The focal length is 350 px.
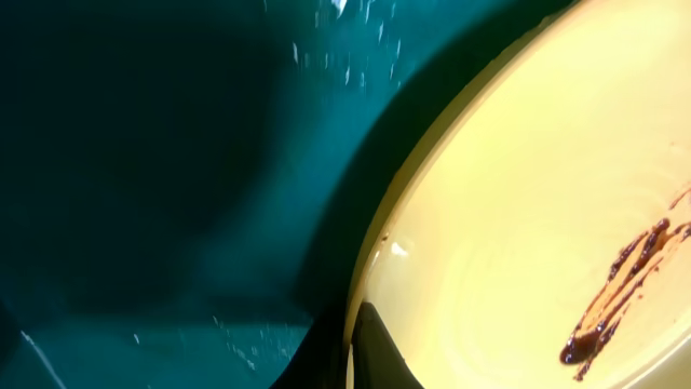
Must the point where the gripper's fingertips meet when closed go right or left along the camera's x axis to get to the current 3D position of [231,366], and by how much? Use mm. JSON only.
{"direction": "left", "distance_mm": 32}

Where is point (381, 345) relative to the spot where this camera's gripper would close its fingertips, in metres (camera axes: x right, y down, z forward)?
(0.008, -0.004, -0.026)

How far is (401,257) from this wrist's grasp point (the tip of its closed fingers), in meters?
0.023

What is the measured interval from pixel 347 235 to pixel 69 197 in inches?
2.43

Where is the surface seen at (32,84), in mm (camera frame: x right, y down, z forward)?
(-54, -19, 60)

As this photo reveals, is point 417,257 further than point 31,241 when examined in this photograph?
Yes

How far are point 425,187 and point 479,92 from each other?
27 millimetres

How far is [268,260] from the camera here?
0.089 meters

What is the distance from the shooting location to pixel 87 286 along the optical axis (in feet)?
0.256

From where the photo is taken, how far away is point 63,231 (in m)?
0.072

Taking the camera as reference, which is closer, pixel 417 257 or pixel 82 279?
pixel 82 279

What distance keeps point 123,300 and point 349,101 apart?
0.231ft

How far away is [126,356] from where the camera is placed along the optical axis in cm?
8.8

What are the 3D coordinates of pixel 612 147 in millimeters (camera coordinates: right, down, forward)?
(77, -14, 101)

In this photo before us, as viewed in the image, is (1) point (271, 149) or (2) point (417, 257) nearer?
(1) point (271, 149)

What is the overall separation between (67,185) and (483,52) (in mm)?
95

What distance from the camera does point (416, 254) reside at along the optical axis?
0.099 meters

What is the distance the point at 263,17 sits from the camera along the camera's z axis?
64 millimetres

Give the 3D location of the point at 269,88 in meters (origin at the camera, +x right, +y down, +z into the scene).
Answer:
(-0.016, -0.022, 0.071)

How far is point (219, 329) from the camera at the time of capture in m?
0.092

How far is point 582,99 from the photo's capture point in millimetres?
92

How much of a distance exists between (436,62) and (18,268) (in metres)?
0.102

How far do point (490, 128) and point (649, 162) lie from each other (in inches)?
2.42

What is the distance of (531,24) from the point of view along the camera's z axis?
0.084 metres
